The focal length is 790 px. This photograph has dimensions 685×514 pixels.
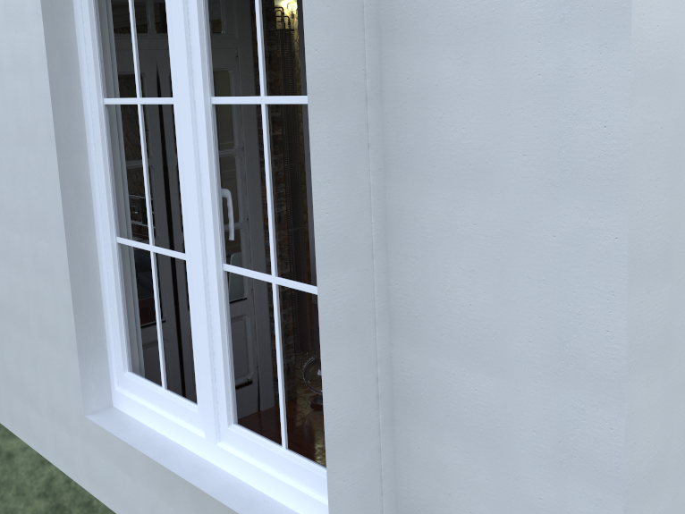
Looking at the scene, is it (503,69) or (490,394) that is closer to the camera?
(503,69)

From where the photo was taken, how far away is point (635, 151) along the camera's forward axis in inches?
64.5

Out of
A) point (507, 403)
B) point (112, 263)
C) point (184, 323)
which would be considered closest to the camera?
point (507, 403)

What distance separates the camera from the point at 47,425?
14.3 ft

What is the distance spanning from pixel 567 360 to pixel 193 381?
309cm

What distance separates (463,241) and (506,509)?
69 centimetres

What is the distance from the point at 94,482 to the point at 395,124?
279 centimetres

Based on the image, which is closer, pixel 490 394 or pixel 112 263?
pixel 490 394

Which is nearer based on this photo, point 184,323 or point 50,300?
point 50,300

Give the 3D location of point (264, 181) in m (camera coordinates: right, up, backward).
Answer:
(-0.46, 0.44, -4.66)

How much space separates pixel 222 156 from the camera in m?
4.47

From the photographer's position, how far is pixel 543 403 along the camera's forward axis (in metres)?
1.91

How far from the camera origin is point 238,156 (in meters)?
4.53

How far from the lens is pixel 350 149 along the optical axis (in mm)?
2042

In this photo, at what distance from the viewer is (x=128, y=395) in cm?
325

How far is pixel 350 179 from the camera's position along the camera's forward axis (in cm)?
206

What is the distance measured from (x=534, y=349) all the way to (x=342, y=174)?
64 centimetres

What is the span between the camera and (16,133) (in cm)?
397

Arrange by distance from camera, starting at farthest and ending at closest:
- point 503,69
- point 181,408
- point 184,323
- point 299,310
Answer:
1. point 299,310
2. point 184,323
3. point 181,408
4. point 503,69

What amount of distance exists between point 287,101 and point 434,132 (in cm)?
48

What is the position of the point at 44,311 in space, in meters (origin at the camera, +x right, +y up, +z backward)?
(-1.54, -0.28, -4.11)

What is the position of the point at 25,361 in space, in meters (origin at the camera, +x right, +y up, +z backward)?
(-1.76, -0.58, -4.44)

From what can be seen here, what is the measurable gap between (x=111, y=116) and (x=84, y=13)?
0.41m
